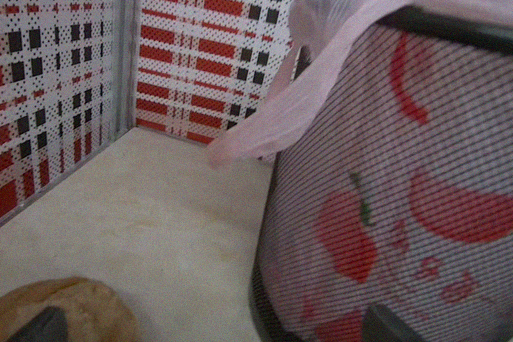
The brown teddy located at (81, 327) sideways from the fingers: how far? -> left by 71 mm
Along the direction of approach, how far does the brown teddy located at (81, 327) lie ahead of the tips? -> ~46 mm
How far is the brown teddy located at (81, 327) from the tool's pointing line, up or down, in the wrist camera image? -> down by 69 mm
